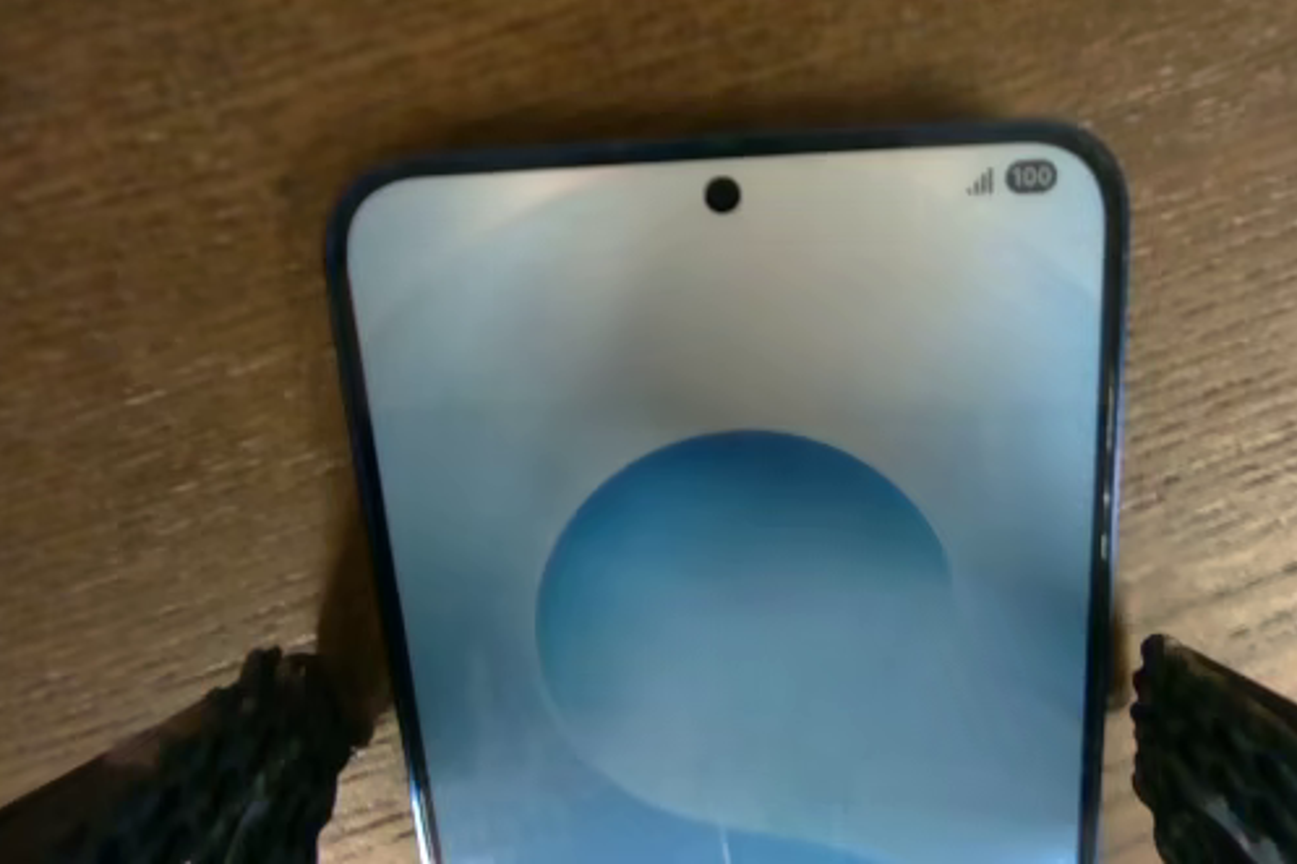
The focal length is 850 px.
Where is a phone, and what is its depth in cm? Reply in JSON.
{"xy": [729, 358], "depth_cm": 8.0}
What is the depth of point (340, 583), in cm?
9.4
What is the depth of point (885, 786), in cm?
9.1
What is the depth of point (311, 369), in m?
0.09
